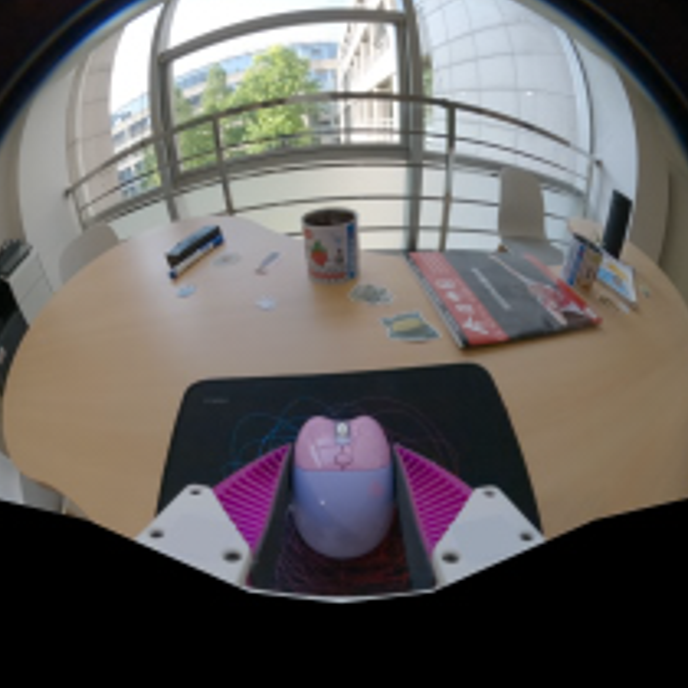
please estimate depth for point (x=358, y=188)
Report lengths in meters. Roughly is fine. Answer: 1.50 m from the camera.
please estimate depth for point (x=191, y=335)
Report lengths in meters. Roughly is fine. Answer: 0.32 m from the camera.
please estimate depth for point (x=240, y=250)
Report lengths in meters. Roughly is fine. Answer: 0.48 m from the camera.
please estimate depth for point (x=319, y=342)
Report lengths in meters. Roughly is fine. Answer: 0.30 m from the camera.
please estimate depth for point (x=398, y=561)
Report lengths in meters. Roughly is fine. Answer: 0.14 m from the camera.
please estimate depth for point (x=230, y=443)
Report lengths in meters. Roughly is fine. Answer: 0.21 m from the camera.
